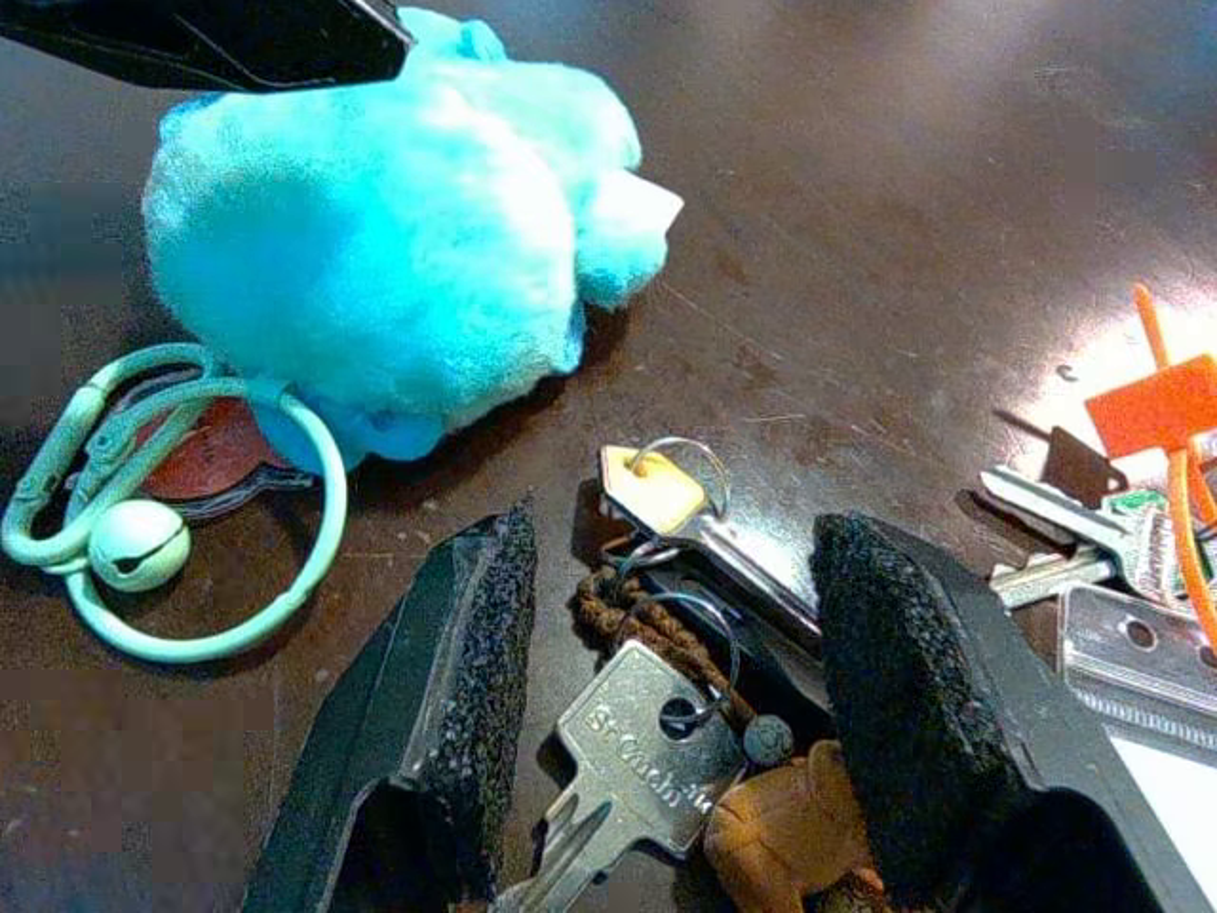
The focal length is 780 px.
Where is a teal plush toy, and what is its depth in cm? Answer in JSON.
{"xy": [390, 248], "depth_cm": 11.7}
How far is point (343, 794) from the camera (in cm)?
6.6
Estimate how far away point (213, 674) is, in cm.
11.1
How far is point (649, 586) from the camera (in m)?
0.124
